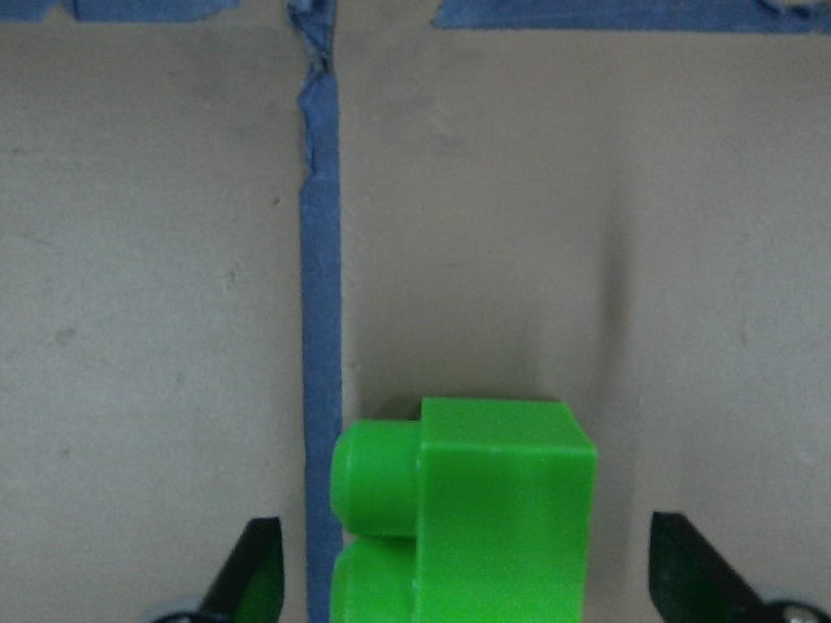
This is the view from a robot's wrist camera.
According to the wrist camera, the green block sits relative to the claw's center line at 20 millimeters up.
The depth of the green block is 129 millimeters.
